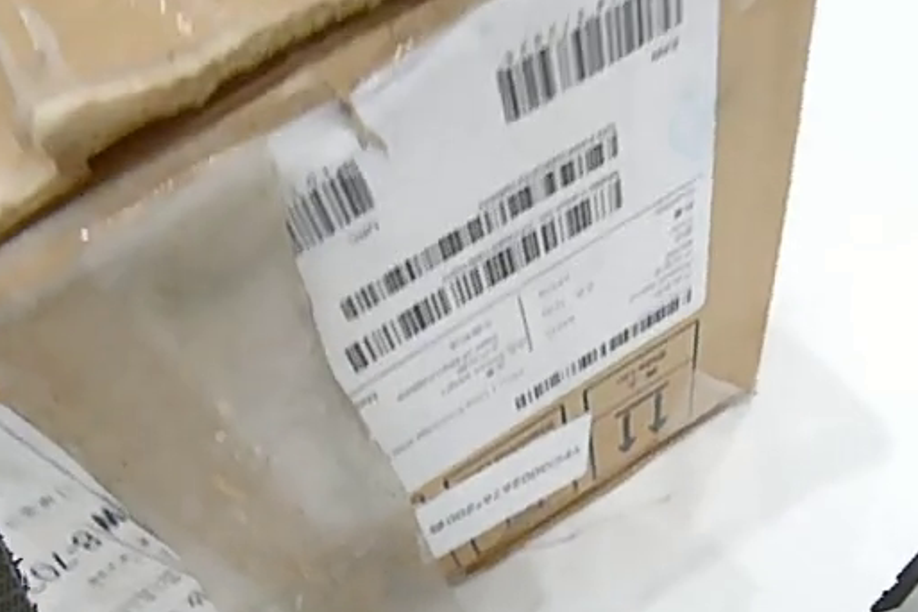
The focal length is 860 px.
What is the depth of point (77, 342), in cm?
11.4
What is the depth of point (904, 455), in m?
0.226
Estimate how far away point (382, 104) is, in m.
0.114
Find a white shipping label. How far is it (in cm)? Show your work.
Location: (544, 466)
Edges: (423, 533), (589, 441)
Apparent span = √((589 - 423)² + (533 - 441)²) = 190 px
Real span ≈ 4.6 cm
Depth = focal length · real span / apparent span = 860 · 4.6 / 190 = 20.8 cm
